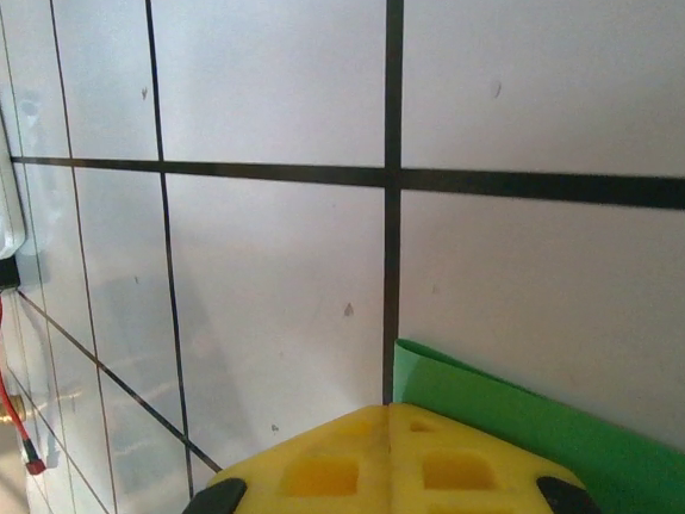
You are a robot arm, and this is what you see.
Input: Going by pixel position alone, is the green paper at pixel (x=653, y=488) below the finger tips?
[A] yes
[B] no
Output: A
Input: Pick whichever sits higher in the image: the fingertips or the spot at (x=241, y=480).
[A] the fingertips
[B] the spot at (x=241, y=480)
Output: A
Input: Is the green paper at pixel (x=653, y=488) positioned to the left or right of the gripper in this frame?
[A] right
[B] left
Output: A
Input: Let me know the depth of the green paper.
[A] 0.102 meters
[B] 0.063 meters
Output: B
